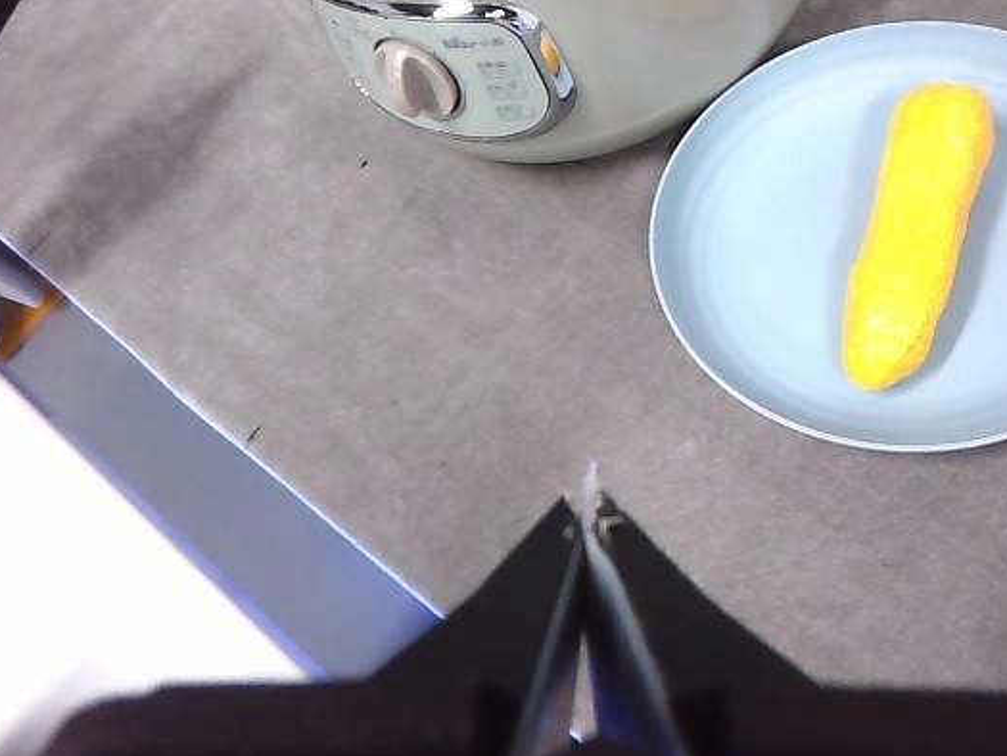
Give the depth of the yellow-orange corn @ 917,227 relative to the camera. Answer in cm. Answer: 32.6 cm
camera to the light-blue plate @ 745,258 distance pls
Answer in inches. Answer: 14.8 in
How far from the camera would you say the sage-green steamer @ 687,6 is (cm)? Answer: 34.6 cm
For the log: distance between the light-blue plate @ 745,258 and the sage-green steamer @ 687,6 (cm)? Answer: 10.5 cm
